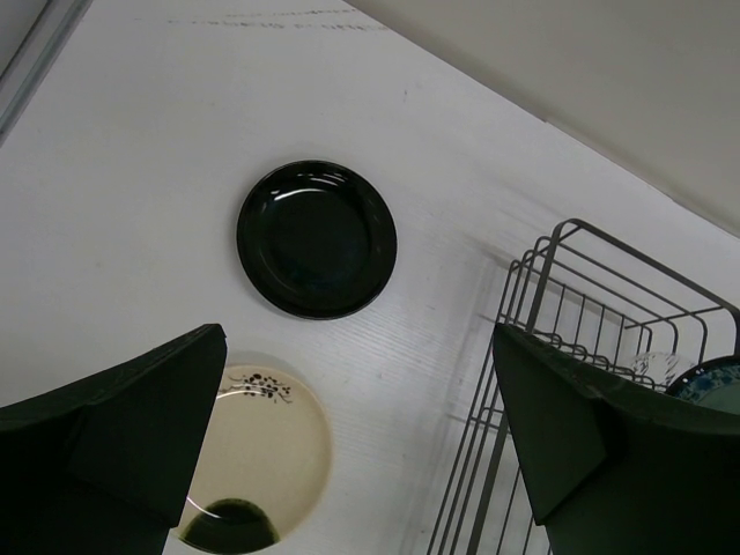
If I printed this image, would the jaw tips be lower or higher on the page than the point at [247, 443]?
higher
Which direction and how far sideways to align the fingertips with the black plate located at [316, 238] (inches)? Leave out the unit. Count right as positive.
-1.9
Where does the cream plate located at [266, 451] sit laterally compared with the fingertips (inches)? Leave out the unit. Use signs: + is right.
-3.4
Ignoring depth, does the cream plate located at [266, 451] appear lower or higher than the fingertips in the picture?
lower
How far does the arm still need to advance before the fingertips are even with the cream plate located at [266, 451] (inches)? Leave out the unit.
2.0
